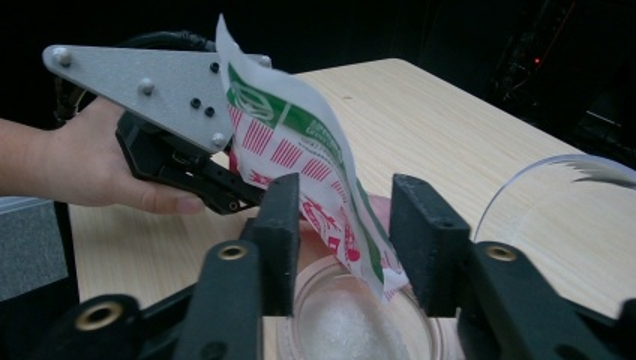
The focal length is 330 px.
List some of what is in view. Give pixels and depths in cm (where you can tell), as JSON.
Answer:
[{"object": "packet", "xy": [300, 143], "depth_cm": 12.7}, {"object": "jar", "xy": [353, 315]}]

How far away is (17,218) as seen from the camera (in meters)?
1.084

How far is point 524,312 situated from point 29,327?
40.7 cm

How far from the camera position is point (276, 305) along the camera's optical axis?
0.252 feet

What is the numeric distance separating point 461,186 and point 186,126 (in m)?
0.318

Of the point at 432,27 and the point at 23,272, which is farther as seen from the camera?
the point at 432,27

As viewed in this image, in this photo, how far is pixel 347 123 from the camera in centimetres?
45.1

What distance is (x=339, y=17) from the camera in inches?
54.78

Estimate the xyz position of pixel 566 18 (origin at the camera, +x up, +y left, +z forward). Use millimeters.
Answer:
(797, -1227, 1587)

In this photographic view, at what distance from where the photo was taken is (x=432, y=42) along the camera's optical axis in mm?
1442

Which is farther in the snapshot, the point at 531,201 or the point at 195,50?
the point at 195,50

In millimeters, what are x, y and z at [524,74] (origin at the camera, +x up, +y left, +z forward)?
(571, -1112, 1729)

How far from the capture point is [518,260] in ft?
0.217

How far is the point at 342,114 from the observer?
46.9 centimetres

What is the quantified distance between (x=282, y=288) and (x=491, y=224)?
113mm

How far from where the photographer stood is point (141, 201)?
19.6 centimetres

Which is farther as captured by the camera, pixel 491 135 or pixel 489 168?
pixel 491 135

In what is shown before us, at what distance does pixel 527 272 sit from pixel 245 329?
54 millimetres
